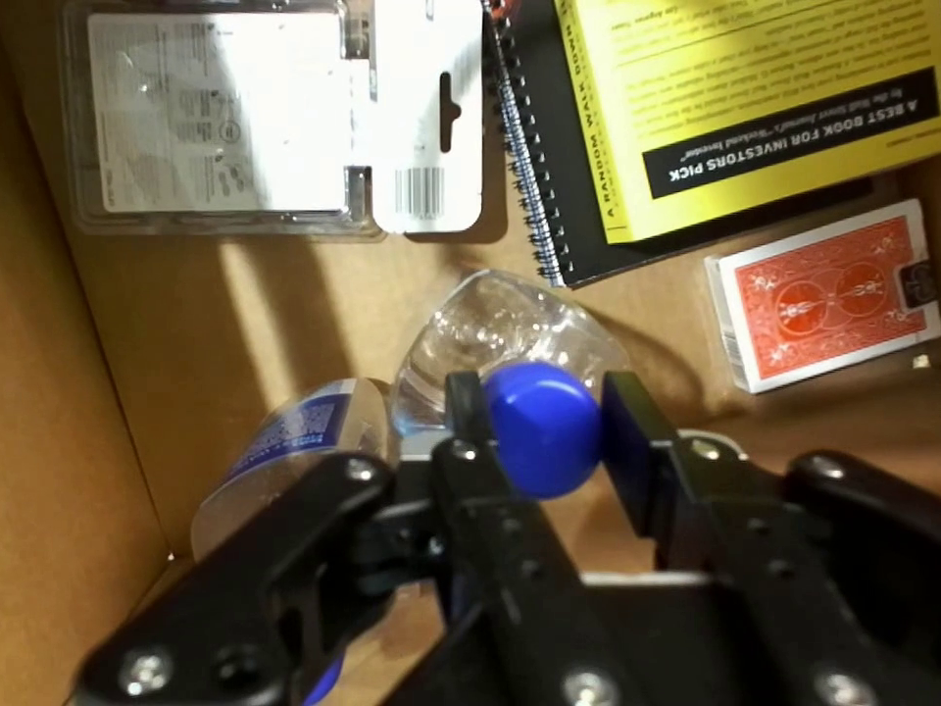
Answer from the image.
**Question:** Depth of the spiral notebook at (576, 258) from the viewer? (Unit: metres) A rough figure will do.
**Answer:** It's 0.33 metres away.

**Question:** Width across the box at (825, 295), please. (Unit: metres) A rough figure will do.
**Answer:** Looks like 0.06 metres.

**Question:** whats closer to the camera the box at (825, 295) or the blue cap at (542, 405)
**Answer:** Looks like the blue cap.

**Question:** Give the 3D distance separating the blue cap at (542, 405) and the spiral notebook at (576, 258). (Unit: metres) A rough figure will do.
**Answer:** Roughly 0.18 metres.

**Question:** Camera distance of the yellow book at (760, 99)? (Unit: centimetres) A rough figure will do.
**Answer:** Roughly 29 centimetres.

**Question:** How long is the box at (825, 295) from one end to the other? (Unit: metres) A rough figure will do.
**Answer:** 0.10 metres, roughly.

